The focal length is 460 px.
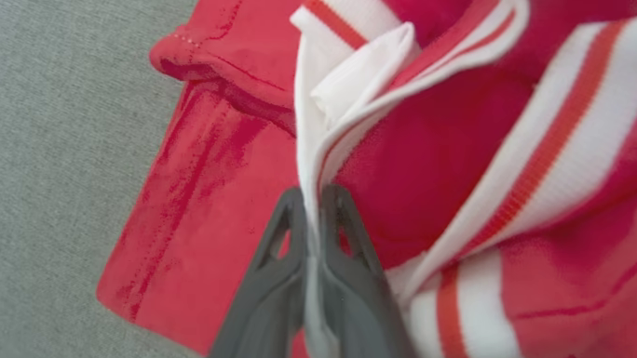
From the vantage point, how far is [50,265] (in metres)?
0.205

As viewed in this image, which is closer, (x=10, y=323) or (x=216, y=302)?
(x=216, y=302)

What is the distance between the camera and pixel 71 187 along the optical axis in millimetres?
207

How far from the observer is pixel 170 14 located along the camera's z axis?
8.21 inches

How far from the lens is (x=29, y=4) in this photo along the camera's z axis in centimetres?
23.4

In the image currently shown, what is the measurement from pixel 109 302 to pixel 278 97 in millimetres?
109

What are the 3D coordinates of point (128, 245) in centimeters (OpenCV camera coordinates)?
(-7.8, 2.7, 18.7)

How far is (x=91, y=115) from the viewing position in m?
0.210

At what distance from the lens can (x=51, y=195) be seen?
0.209 meters

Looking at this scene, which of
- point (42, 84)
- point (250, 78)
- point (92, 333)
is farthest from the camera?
point (42, 84)

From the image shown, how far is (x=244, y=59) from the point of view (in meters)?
0.172

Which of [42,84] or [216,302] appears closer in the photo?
[216,302]

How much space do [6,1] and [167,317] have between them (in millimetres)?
191

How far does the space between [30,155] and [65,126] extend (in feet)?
0.077

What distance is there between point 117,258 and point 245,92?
0.087 m

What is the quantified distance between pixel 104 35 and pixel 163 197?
8.8cm

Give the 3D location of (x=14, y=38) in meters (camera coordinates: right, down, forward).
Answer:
(-0.155, -0.072, 0.233)

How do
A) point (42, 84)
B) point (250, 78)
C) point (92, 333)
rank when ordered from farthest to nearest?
1. point (42, 84)
2. point (92, 333)
3. point (250, 78)

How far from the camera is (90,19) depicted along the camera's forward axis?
22.0cm

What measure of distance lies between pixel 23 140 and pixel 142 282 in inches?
3.89

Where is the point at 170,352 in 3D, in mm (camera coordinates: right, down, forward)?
(-59, 69, 181)

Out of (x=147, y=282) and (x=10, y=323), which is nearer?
(x=147, y=282)

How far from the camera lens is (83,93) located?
21.3cm
